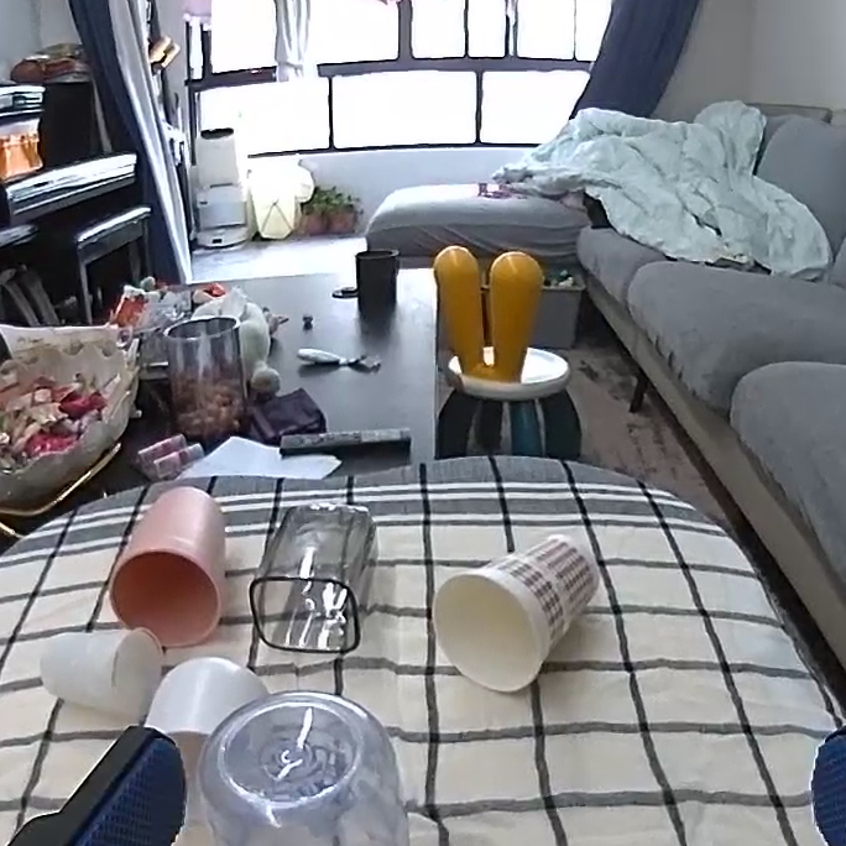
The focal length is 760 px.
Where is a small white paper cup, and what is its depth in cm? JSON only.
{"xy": [504, 616], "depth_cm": 41.1}
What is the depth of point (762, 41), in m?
2.782
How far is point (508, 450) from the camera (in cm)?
157.6
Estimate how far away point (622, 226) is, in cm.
211.2
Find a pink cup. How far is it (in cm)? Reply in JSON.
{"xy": [167, 583], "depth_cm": 45.4}
